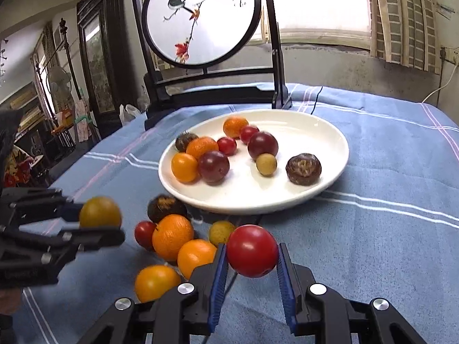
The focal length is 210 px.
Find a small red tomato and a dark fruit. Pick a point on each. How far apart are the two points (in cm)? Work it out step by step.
Small red tomato: pixel (252, 249), depth: about 10.6 cm
Dark fruit: pixel (303, 168), depth: about 23.0 cm
Offset in the image plane: about 8.1 cm
Depth offset = 23.0 - 10.6 = 12.4 cm
Distance = sqrt(offset in the image plane^2 + depth offset^2) = sqrt(8.1^2 + 12.4^2) = 14.8 cm
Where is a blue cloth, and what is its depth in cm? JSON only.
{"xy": [416, 227], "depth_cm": 17.0}
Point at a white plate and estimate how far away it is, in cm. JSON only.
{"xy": [244, 192], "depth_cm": 24.2}
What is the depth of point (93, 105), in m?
1.375
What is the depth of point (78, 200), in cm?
29.1
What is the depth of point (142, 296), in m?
0.139
